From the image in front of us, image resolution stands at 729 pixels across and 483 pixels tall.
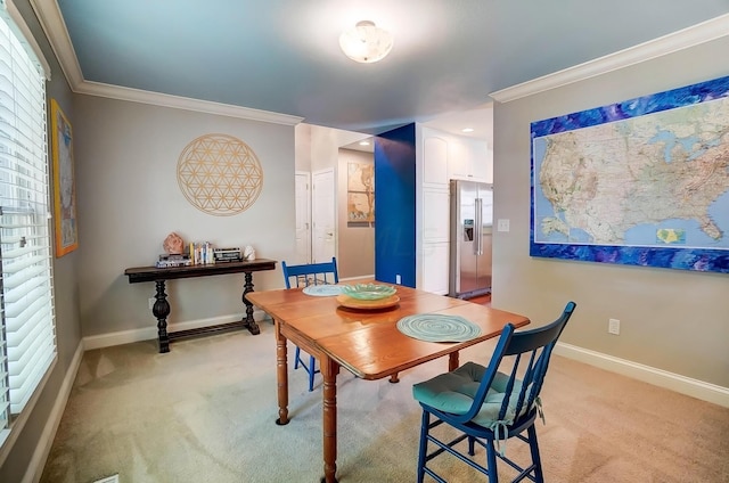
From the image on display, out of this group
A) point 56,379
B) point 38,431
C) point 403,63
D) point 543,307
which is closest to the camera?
point 38,431

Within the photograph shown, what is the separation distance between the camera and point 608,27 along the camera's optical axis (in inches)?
82.5

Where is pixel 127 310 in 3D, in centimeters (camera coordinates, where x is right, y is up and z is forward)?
(-222, -65, 321)

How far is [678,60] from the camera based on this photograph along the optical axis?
2.24m

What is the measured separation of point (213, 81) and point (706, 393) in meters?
4.21

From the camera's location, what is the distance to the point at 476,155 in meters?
5.25

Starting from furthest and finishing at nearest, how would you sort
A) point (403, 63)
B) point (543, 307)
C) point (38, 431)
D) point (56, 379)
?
point (543, 307)
point (403, 63)
point (56, 379)
point (38, 431)

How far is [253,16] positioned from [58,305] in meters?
2.15

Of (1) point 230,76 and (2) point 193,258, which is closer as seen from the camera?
(1) point 230,76

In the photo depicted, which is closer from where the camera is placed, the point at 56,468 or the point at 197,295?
the point at 56,468

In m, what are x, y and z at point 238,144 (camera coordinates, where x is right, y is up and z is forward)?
(-1.35, 1.05, 3.68)

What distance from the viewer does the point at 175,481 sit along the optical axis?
151 cm

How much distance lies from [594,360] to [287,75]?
3328 mm

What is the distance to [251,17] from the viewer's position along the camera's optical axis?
1.98m

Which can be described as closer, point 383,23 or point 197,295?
point 383,23

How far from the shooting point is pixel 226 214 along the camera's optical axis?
3658mm

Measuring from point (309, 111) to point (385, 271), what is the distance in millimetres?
2398

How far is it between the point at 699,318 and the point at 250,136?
409 centimetres

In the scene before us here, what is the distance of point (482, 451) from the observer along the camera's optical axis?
169cm

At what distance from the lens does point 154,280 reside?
299 cm

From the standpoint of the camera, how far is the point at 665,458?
165 cm

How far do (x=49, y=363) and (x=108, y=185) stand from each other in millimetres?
1879

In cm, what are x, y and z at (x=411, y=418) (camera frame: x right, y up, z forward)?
(27, -101, 196)
